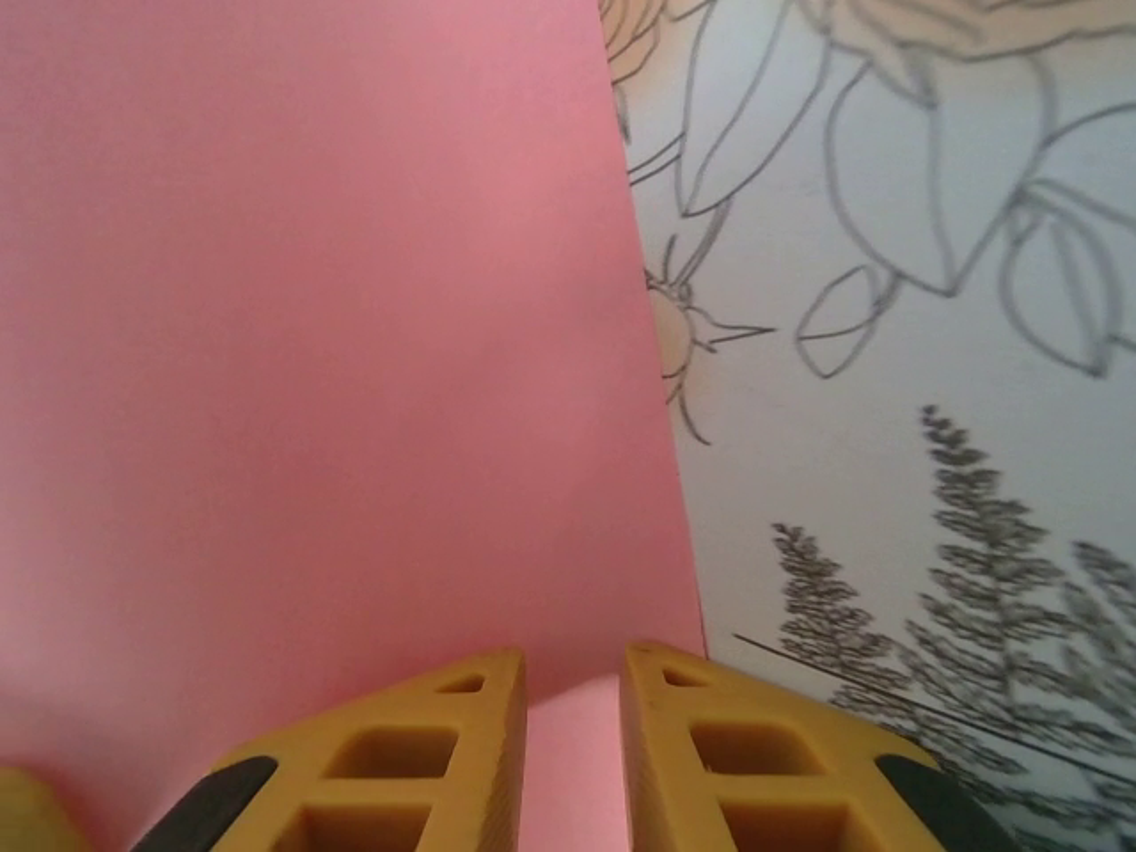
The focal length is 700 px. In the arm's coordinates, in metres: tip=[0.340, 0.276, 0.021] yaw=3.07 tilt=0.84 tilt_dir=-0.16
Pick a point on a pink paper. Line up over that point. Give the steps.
Pink paper: at (338, 433)
Going straight down, the gripper lands at: (574, 679)
Offset right in the image: about -0.019 m
Offset up in the image: about 0.036 m
Image right, in the arm's axes = (cos(yaw), sin(yaw)) = (cos(3.07), sin(3.07)) = (-0.997, 0.072)
Image up, in the arm's axes = (-sin(yaw), cos(yaw)) = (-0.072, -0.997)
Move = offset right * image right + offset up * image up = -0.019 * (-0.997, 0.072) + 0.036 * (-0.072, -0.997) = (0.016, -0.037) m
Goal = tip + move = (0.340, 0.276) + (0.016, -0.037) = (0.356, 0.239) m
Distance to move = sqrt(0.016^2 + (-0.037)^2) = 0.040 m
Lined up before the move (within 0.02 m)? 0.040 >= 0.02, so no
